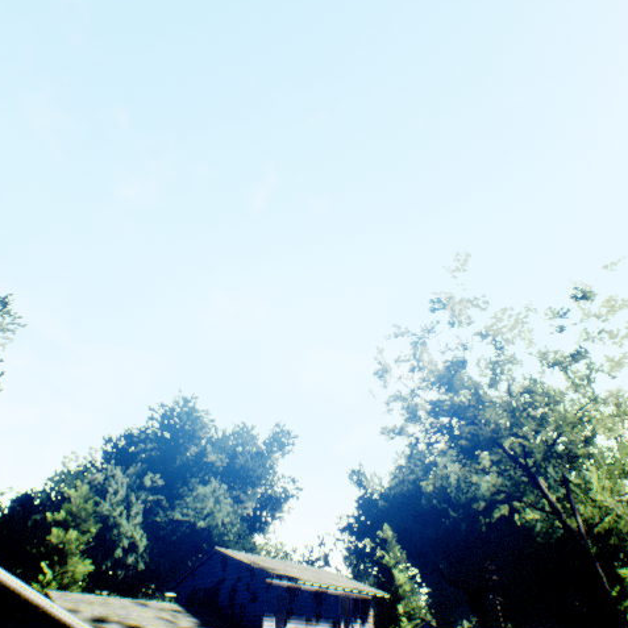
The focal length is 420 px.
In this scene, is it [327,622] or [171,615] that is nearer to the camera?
[171,615]

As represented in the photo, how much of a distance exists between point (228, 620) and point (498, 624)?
7165 centimetres

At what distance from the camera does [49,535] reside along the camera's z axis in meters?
31.4

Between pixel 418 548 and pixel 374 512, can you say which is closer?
pixel 418 548

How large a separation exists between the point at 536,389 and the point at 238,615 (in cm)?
2267

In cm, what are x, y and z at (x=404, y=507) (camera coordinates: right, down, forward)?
(1516, 3270, 7052)

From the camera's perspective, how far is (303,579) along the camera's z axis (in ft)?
84.4

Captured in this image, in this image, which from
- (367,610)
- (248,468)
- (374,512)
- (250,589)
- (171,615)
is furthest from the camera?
(374,512)

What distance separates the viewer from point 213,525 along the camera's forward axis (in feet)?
124

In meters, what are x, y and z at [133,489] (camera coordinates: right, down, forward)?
(-18.69, 18.29, 42.83)

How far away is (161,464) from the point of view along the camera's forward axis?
45010 millimetres

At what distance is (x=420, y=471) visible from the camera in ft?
241

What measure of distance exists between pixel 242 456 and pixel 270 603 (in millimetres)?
27442

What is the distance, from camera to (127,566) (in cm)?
3697

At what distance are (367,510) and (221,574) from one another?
48896 millimetres

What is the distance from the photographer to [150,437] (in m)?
50.8

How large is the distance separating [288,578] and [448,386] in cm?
1500

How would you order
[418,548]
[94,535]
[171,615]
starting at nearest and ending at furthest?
[171,615]
[94,535]
[418,548]

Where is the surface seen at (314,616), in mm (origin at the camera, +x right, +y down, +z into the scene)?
(-16, 19435, 26612)

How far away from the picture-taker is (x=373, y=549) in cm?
7058

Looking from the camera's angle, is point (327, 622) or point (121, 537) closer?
point (327, 622)

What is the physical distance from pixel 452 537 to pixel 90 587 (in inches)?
1939

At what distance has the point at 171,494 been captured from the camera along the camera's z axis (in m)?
44.6
